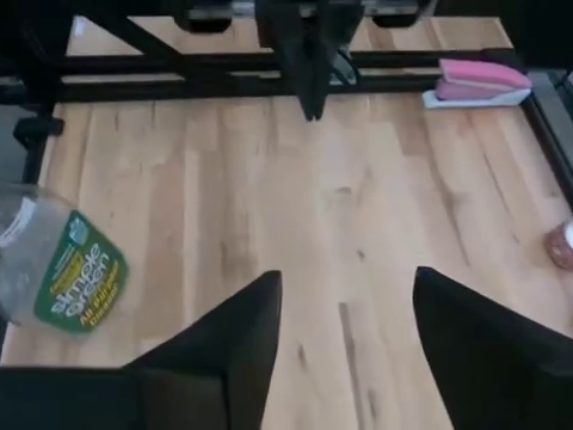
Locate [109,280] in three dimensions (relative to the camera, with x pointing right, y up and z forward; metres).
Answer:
(-0.183, -0.068, 0.411)

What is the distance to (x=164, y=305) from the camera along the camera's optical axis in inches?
17.58

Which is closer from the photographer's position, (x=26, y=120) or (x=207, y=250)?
(x=207, y=250)

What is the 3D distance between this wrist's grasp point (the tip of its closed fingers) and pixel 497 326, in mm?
45

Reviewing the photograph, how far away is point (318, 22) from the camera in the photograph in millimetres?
273

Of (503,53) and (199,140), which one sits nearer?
(199,140)

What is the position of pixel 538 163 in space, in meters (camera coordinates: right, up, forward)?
(0.385, 0.079, 0.566)

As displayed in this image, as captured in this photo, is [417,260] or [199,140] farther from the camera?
[199,140]

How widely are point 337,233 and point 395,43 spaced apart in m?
0.384

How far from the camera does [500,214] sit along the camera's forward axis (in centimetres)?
52.1

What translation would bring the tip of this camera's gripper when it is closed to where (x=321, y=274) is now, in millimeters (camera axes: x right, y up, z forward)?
(27, -53, 363)

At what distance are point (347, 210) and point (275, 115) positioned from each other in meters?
0.188

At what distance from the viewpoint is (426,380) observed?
1.370 ft

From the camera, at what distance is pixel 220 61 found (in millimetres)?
598

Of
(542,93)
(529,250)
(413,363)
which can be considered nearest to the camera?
(413,363)

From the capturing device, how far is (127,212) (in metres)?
0.499

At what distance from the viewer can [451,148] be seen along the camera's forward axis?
1.869 feet

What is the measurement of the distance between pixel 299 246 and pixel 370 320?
4.88 inches

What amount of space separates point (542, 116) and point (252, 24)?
50.0cm

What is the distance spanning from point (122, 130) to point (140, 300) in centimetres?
25.0

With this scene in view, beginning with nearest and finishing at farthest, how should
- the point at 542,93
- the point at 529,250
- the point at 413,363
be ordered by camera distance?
the point at 413,363, the point at 529,250, the point at 542,93

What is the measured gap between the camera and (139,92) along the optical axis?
0.578 meters

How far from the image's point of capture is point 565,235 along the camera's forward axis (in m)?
0.472

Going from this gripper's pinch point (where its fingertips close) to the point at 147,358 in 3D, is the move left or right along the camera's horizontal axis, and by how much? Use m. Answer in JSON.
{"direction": "left", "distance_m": 0.039}

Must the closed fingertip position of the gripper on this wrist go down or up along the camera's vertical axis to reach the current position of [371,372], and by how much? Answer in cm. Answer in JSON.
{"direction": "down", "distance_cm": 15.4}

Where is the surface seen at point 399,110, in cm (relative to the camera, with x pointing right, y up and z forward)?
(17.8, 16.4, 60.0)
